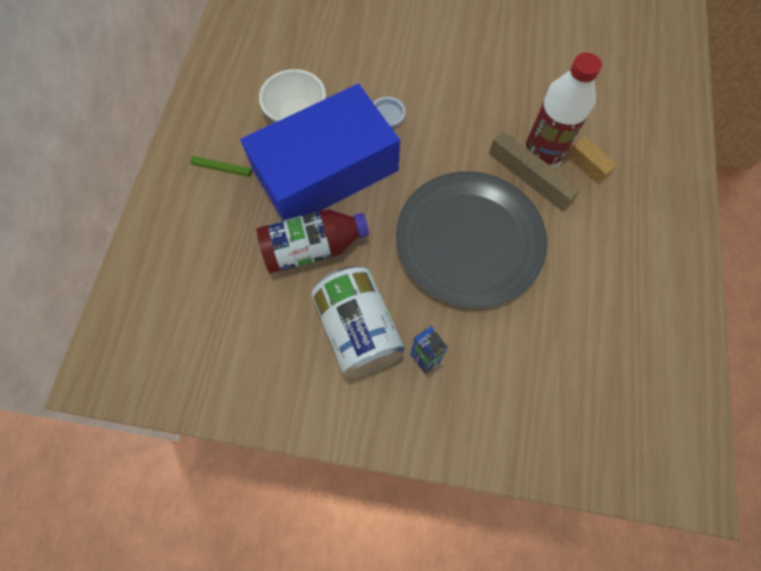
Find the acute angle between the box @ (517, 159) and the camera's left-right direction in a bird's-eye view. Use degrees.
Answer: About 45°.
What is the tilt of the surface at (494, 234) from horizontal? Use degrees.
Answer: About 0°.
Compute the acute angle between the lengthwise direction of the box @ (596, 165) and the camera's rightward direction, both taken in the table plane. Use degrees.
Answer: About 51°.
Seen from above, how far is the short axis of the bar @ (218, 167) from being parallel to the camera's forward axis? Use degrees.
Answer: About 14°.
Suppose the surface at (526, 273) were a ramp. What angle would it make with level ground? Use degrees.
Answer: About 22°.
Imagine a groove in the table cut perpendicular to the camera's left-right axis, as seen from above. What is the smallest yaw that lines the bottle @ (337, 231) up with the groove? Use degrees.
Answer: About 74°.
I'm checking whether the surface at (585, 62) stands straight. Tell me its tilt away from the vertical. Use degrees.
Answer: About 90°.
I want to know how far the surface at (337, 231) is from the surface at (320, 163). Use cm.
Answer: About 9 centimetres.
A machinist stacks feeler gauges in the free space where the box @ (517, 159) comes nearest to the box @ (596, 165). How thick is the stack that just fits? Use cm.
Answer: About 5 centimetres.
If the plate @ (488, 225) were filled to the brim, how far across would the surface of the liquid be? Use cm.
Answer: About 19 centimetres.
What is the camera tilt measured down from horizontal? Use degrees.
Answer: About 69°.
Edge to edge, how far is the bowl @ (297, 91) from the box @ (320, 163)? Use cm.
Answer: About 1 centimetre.
